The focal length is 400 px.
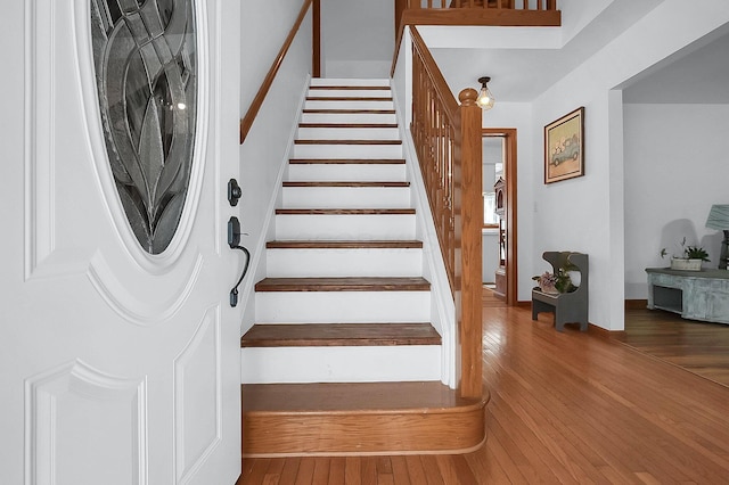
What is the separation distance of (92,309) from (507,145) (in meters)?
4.78

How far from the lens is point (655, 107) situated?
4.61 meters

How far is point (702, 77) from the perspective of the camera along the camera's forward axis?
387 centimetres

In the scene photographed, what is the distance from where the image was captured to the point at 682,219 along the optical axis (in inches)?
184

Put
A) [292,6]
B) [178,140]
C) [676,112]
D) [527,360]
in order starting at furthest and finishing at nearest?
[676,112]
[292,6]
[527,360]
[178,140]

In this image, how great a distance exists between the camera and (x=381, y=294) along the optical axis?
201cm

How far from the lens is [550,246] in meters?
4.33

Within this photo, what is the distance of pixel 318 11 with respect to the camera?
4.91 metres

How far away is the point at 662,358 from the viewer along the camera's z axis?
2.76 metres

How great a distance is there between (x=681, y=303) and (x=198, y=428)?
4.66m

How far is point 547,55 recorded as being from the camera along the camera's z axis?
11.4 ft

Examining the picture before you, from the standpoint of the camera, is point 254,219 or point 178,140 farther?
point 254,219

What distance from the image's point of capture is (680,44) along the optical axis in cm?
261

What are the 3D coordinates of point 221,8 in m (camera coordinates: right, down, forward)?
(-0.44, -0.72, 1.23)

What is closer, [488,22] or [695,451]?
[695,451]

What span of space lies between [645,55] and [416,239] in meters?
2.24

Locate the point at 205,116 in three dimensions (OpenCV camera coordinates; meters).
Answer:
(-0.46, -0.36, 1.15)

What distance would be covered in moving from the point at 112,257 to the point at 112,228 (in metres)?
0.05

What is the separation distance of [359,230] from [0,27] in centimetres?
206

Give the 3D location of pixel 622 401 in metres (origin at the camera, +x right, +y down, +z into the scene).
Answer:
(1.32, 0.81, 2.04)

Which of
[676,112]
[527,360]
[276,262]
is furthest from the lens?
[676,112]

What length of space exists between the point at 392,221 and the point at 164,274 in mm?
1749

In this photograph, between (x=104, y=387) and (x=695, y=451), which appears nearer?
(x=104, y=387)
